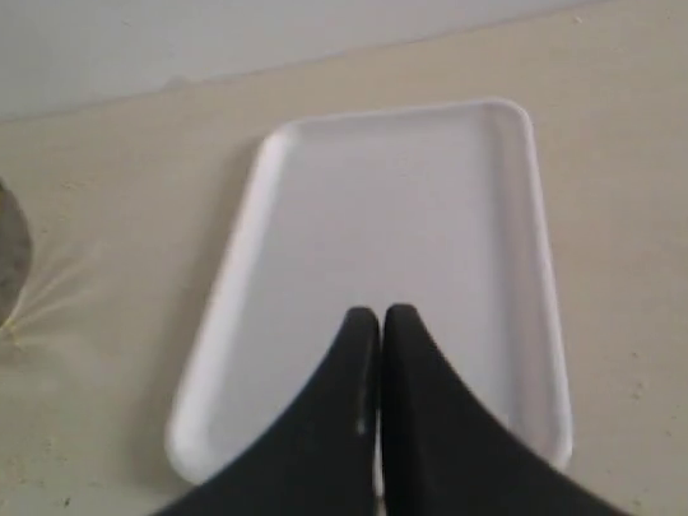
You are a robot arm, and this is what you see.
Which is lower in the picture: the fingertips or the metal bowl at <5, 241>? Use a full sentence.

In the picture, the fingertips appear lower than the metal bowl at <5, 241>.

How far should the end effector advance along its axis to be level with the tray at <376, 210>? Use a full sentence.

The gripper's remaining advance to be level with the tray at <376, 210> is 28.1 cm.

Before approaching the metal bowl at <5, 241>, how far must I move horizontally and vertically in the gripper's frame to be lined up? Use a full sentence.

Aligning the claw with the metal bowl at <5, 241> in the gripper frame takes 22.1 cm left and 9.2 cm down.

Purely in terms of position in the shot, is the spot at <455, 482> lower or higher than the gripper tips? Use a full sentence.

In the shot, the spot at <455, 482> appears lower than the gripper tips.

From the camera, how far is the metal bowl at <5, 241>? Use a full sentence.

The metal bowl at <5, 241> has a depth from the camera of 37.7 cm.

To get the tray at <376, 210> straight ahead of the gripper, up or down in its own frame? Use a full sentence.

For pointing at the tray at <376, 210>, the required vertical shift in the tool frame is down.

